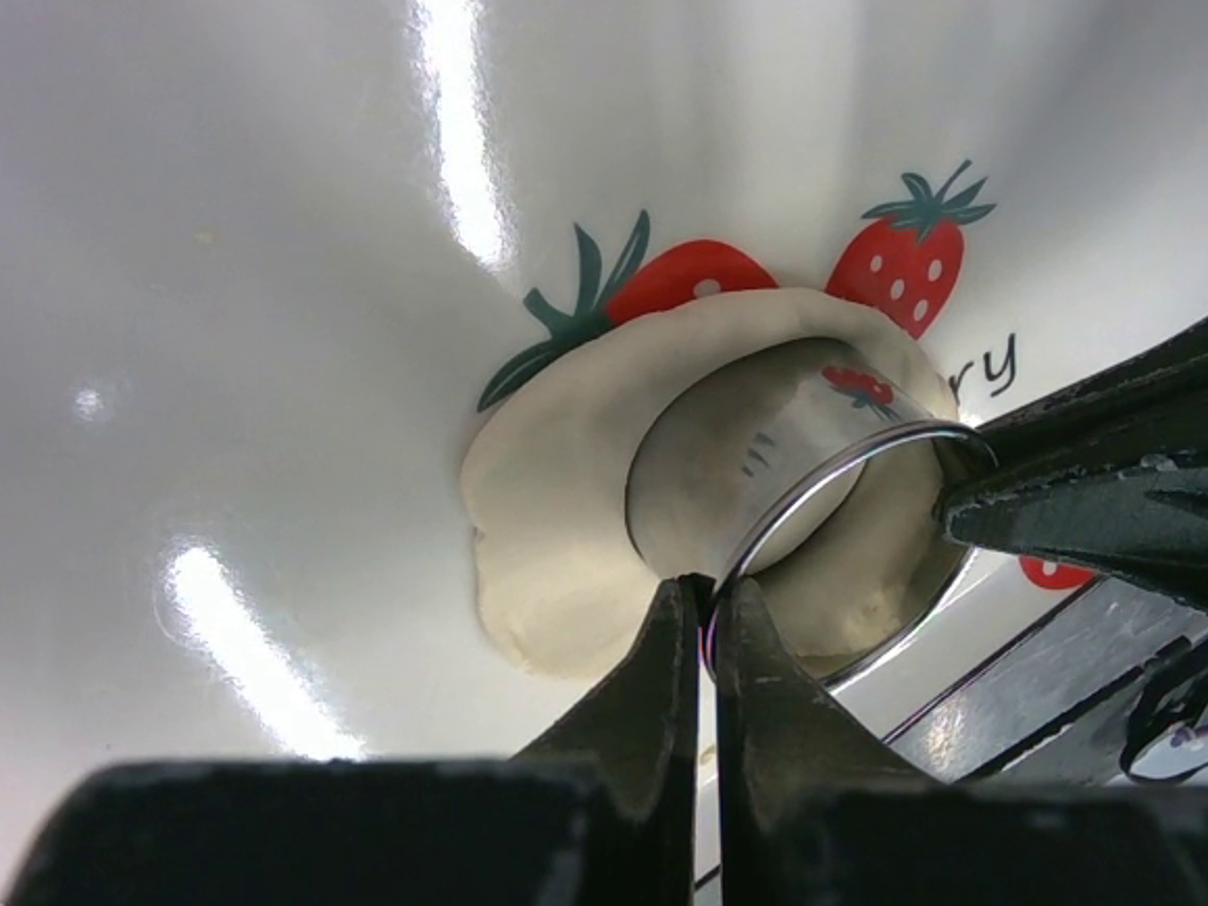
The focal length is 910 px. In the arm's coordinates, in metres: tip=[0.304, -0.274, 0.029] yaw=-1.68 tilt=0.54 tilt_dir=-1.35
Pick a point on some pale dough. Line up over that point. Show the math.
Pale dough: at (563, 580)
Where the gripper would land: (677, 548)
Error right in the picture: about -0.018 m
Error up in the picture: about -0.008 m
Picture right, in the arm's axes = (cos(yaw), sin(yaw)) = (cos(-1.68), sin(-1.68)) = (-0.109, -0.994)
Picture up, in the arm's axes = (-sin(yaw), cos(yaw)) = (0.994, -0.109)
Move = error right * picture right + error up * picture up = -0.018 * (-0.109, -0.994) + (-0.008) * (0.994, -0.109) = (-0.006, 0.019) m
New position = tip + move = (0.304, -0.274) + (-0.006, 0.019) = (0.298, -0.255) m
Length of the move = sqrt((-0.006)^2 + 0.019^2) = 0.01992 m
Lined up before the move (within 0.02 m)? 0.01992 < 0.02, so yes
